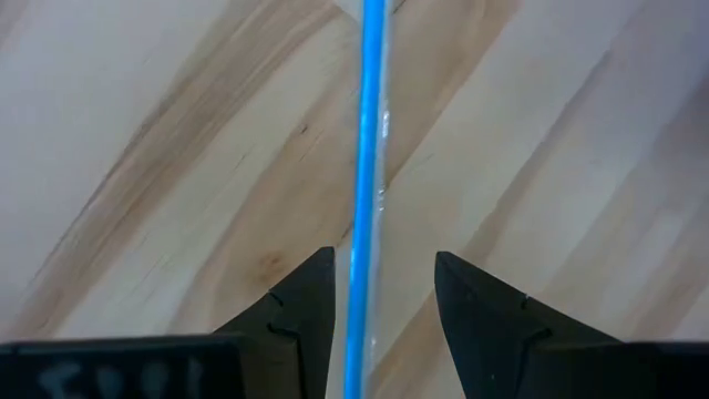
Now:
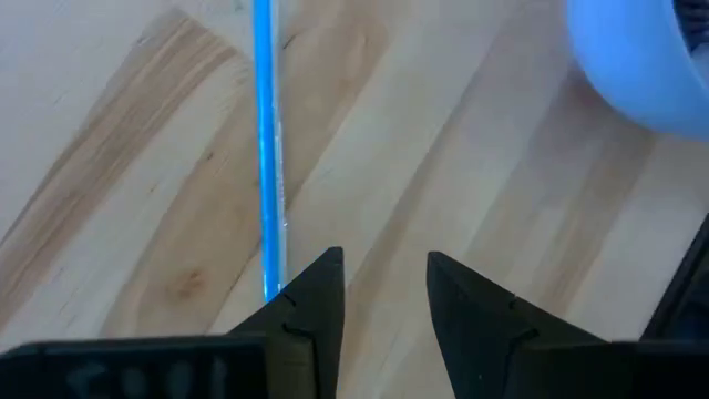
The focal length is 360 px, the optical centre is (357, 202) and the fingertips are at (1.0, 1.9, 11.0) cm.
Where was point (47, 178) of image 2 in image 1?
[133, 142]
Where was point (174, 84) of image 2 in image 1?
[275, 43]
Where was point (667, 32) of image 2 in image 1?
out of view
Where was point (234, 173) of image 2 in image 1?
[329, 149]
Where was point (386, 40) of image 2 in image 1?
[508, 10]
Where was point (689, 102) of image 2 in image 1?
out of view
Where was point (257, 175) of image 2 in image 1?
[354, 153]
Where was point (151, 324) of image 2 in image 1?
[228, 308]
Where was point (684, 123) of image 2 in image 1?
out of view
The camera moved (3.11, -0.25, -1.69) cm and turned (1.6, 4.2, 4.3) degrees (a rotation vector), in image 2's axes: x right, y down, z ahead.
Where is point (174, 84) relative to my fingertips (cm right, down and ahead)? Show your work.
Same point in image 1: (275, 43)
Lens distortion: small
With the camera's turn undone = (275, 43) rotated by (-1.6, -4.2, -4.3) degrees = (236, 59)
Disparity in x = 236 - 174 = 62 px
Pixels from centre = 236 - 357 = -121 px
Depth = (focal length * move right - pixels from centre * move ahead) / disparity = (360 * 3.11 - (-121) * (-1.69)) / 62 = (1119.6 - 204.49) / 62 = 915.11 / 62 = 14.8 cm
Right of the camera = (x - centre x) * depth / focal length = (174 - 357) * 14.8 / 360 = -7.5 cm
Down from the camera = (y - centre y) * depth / focal length = (84 - 202) * 14.8 / 360 = -4.9 cm
From the fingertips = (right, down, depth) - fingertips = (-7.5, -4.9, 14.8) - (1.0, 1.9, 11.0) = (-8.5, -6.8, 3.8) cm
If I closed now, would that point be between the fingertips? no
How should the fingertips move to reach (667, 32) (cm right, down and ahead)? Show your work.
Same point in image 1: out of view, so can't triangulate
Depth: about 11.7 cm
Right of the camera = (x - centre x) * depth / focal length = (667 - 357) * 11.7 / 360 = 10.1 cm
Down from the camera = (y - centre y) * depth / focal length = (32 - 202) * 11.7 / 360 = -5.5 cm
From the fingertips = (right, down, depth) - fingertips = (10.1, -5.5, 11.7) - (1.0, 1.9, 11.0) = (9.1, -7.4, 0.7) cm
If I closed now, would that point be between the fingertips? no
